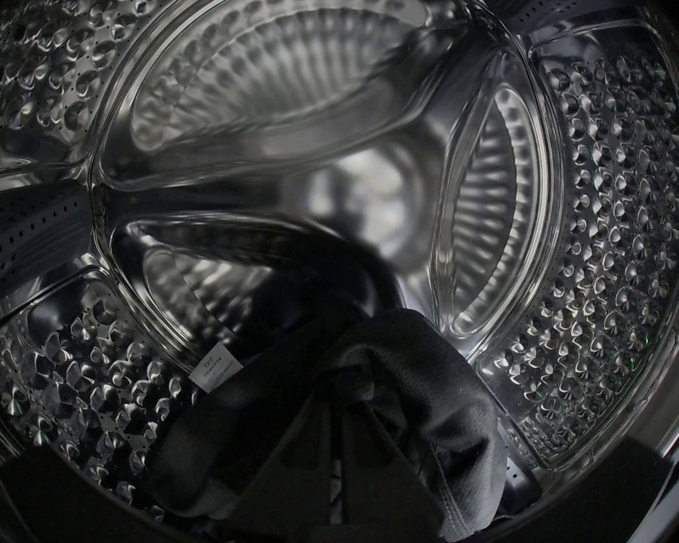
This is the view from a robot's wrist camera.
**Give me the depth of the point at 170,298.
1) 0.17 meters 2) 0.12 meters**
1) 0.17 meters

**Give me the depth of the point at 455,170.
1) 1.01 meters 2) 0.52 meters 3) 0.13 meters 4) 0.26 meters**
3) 0.13 meters

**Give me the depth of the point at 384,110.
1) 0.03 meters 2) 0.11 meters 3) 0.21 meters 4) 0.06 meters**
2) 0.11 meters

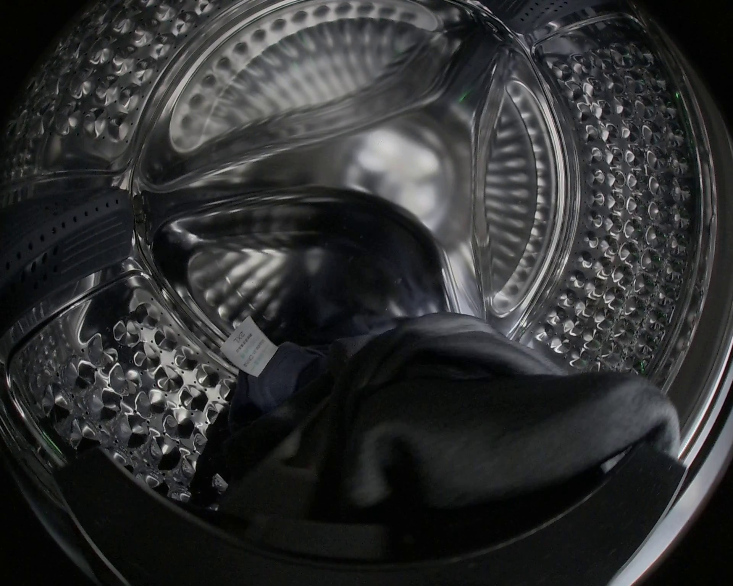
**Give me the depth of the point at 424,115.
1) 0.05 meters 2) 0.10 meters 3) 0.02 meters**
2) 0.10 meters

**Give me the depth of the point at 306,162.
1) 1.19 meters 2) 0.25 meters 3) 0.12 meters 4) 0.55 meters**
3) 0.12 meters

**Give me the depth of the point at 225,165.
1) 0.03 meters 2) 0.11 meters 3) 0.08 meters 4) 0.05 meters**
2) 0.11 meters

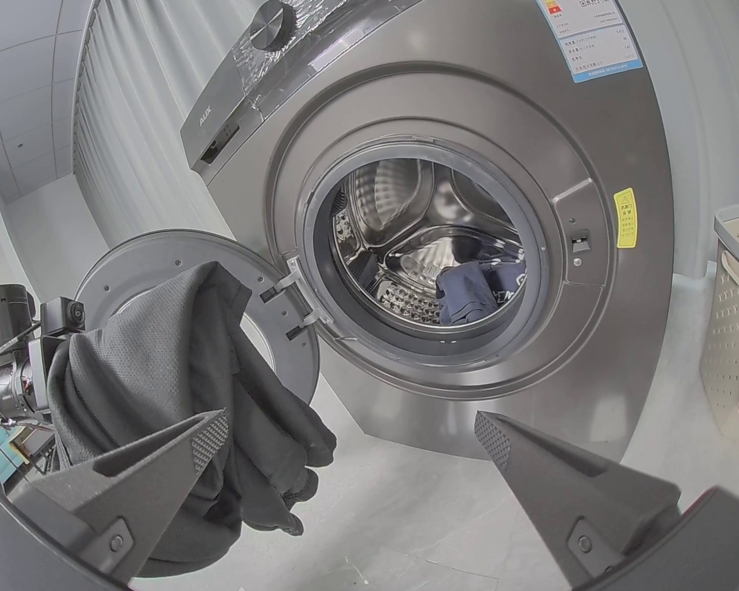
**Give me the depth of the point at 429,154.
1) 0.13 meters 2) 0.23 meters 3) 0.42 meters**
2) 0.23 meters

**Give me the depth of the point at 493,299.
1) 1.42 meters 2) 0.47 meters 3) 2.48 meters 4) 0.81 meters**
2) 0.47 meters

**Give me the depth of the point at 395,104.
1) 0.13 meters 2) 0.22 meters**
2) 0.22 meters

